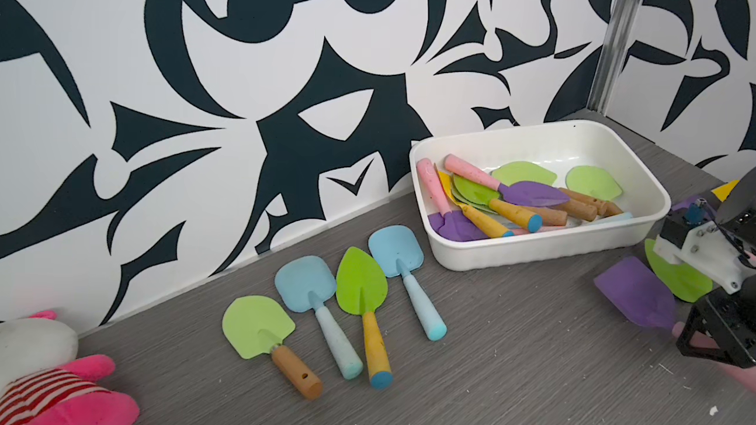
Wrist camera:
Can I get the width of the white storage box? 35.4 cm
When you look at this photo, can you tell me which of the two, the pink plush toy or the white storage box, is positioned farther away from the camera that took it? the white storage box
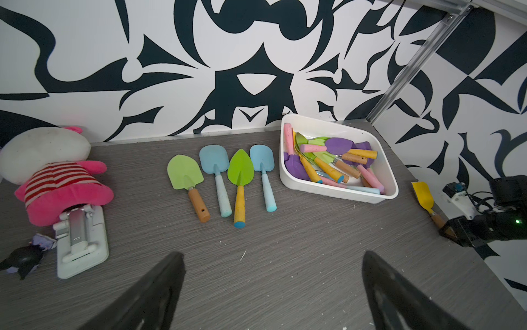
When you look at this photo, can you tell me which of the two, the yellow shovel or the white stand at x=83, y=251, is positioned farther away from the camera that took it? the yellow shovel
